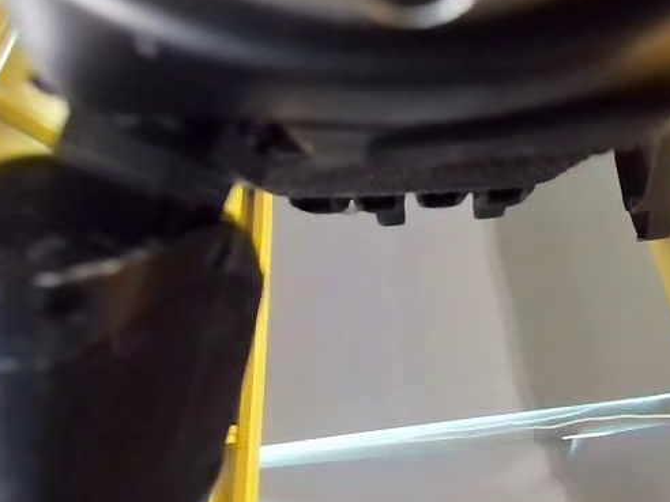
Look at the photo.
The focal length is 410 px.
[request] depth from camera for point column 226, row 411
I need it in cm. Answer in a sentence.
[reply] The range from the camera to point column 226, row 411 is 7.3 centimeters.
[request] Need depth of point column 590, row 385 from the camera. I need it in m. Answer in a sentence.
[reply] Point column 590, row 385 sits 0.550 meters from the camera.
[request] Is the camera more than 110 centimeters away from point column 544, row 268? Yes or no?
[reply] no
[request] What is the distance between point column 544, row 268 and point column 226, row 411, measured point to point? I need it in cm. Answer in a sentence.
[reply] A straight line from point column 544, row 268 to point column 226, row 411 would be 66.1 centimeters long.
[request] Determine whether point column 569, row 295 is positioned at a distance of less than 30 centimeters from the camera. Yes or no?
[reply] no
